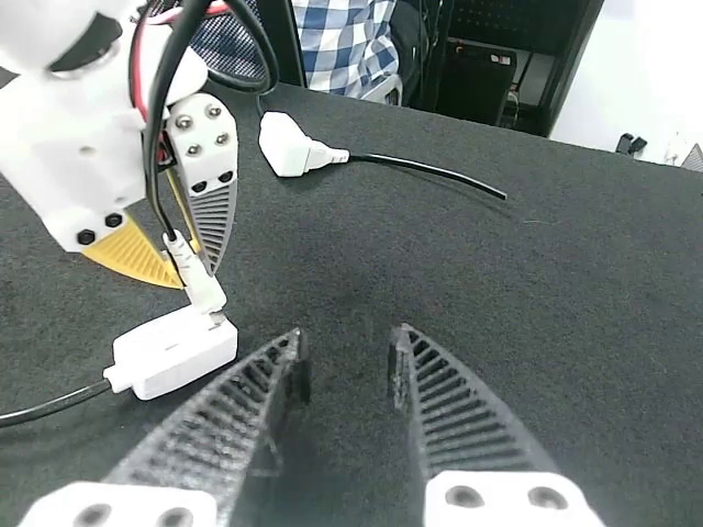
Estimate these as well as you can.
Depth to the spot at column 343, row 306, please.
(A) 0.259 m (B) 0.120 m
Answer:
(A) 0.259 m
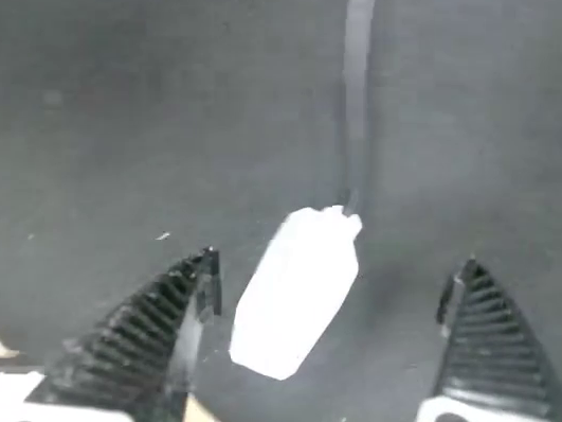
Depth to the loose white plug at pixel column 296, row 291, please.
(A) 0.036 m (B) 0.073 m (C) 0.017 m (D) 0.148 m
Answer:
(D) 0.148 m
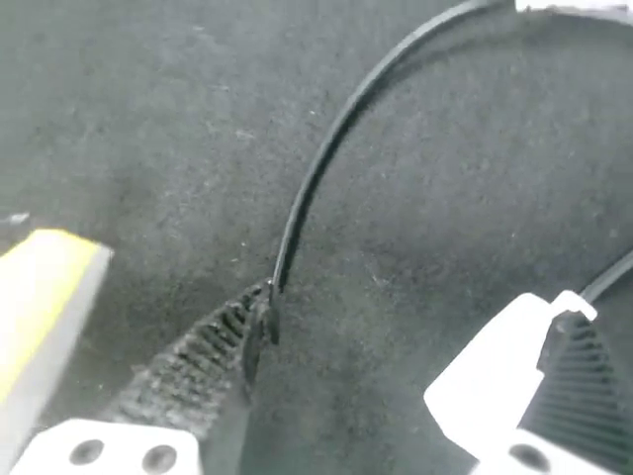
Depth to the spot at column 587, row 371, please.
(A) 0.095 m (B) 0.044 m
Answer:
(A) 0.095 m
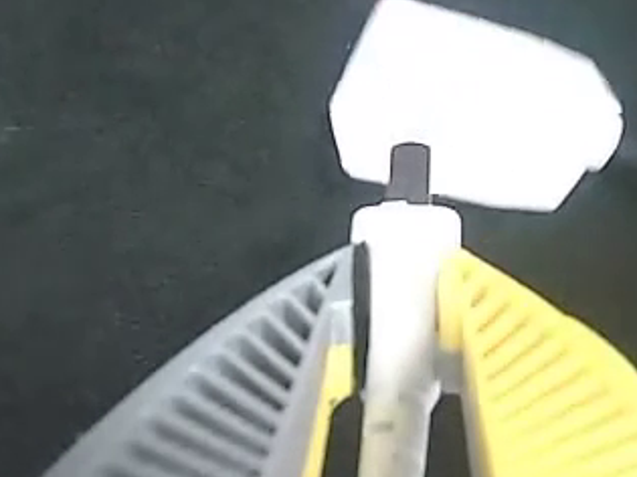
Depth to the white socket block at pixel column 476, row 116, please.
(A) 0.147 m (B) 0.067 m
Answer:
(A) 0.147 m
